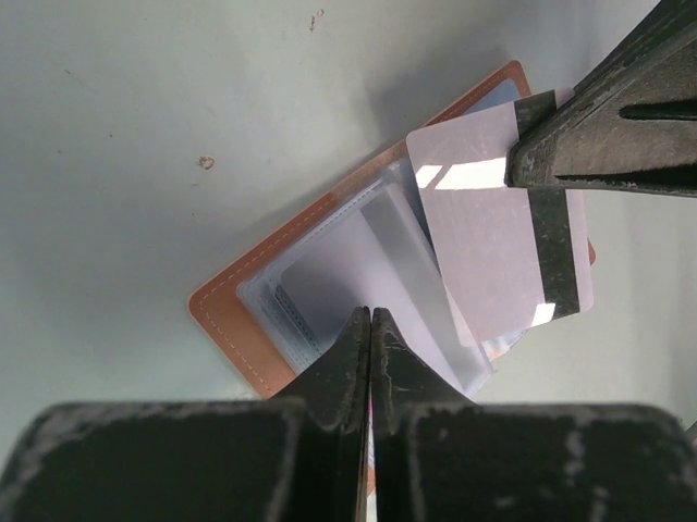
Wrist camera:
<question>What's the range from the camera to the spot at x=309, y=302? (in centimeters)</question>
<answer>14.4 cm</answer>
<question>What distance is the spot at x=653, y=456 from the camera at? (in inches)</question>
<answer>1.2 in</answer>
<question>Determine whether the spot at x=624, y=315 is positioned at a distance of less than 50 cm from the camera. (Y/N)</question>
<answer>Y</answer>
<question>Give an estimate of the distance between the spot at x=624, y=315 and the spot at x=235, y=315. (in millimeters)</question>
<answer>226 mm</answer>
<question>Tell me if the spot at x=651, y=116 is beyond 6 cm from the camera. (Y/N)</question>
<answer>Y</answer>
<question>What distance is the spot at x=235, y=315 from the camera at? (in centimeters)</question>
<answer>14.5 cm</answer>
